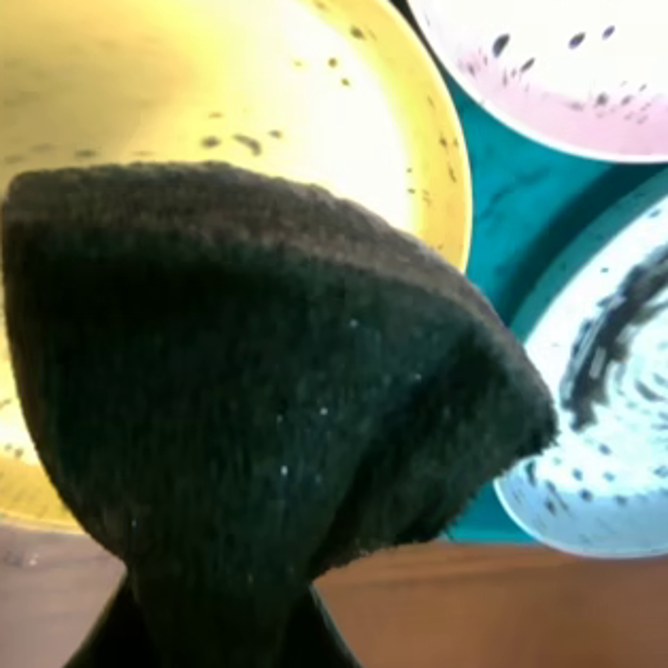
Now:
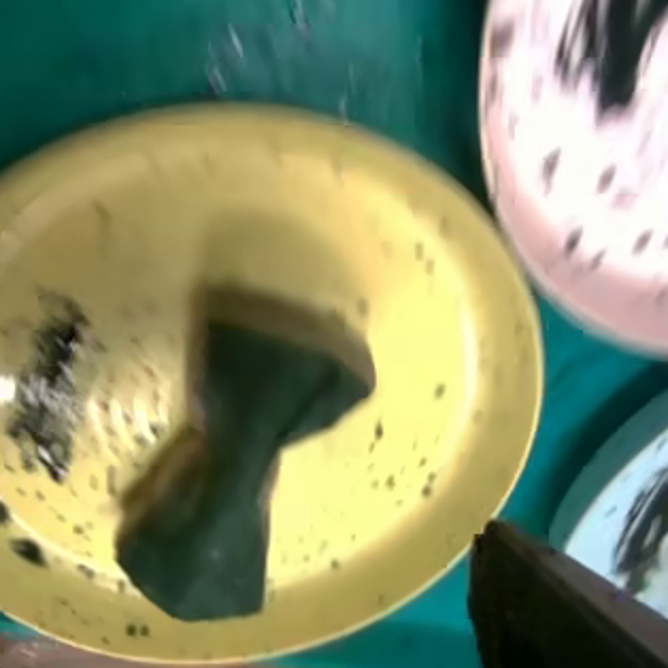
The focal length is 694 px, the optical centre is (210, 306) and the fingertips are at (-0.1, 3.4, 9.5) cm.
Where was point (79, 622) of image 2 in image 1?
[13, 497]
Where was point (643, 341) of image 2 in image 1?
[576, 151]
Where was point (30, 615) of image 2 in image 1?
out of view
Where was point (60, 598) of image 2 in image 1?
out of view
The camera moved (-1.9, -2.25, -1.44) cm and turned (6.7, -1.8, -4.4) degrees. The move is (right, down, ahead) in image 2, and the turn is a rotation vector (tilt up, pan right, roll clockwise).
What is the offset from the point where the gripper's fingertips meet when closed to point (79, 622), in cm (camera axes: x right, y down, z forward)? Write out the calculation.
In image 1: (13, 497)
Lens distortion: small
Corrected for the turn = (13, 497) rotated by (-6.7, 1.8, 4.4) degrees = (12, 570)
Shift in x = 12 - 79 = -67 px
Pixels from centre = 12 - 210 = -198 px
Depth = (focal length * move right - pixels from centre * move ahead) / shift = (694 * (-1.9) - (-198) * (-1.44)) / (-67) = (-1318.6 - 285.12) / (-67) = -1603.72 / (-67) = 23.9 cm
Right of the camera = (x - centre x) * depth / focal length = (79 - 210) * 23.9 / 694 = -4.5 cm
Down from the camera = (y - centre y) * depth / focal length = (622 - 306) * 23.9 / 694 = 10.9 cm
From the fingertips = (right, down, depth) - fingertips = (-4.5, 10.9, 23.9) - (-0.1, 3.4, 9.5) = (-4.4, 7.5, 14.4) cm
Between the fingers? no
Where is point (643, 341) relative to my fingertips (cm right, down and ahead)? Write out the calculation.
In image 1: (576, 151)
Lens distortion: small
Corrected for the turn = (576, 151) rotated by (-6.7, 1.8, 4.4) degrees = (606, 262)
Shift in y = 262 - 341 = -79 px
Pixels from centre = 262 - 306 = -44 px
Depth = (focal length * move down - pixels from centre * move ahead) / shift = (694 * (-2.25) - (-44) * (-1.44)) / (-79) = (-1561.5 - 63.36) / (-79) = -1624.86 / (-79) = 20.6 cm
Right of the camera = (x - centre x) * depth / focal length = (643 - 210) * 20.6 / 694 = 12.9 cm
Down from the camera = (y - centre y) * depth / focal length = (341 - 306) * 20.6 / 694 = 1.0 cm
From the fingertips = (right, down, depth) - fingertips = (12.9, 1.0, 20.6) - (-0.1, 3.4, 9.5) = (13.0, -2.4, 11.1) cm
Between the fingers? no
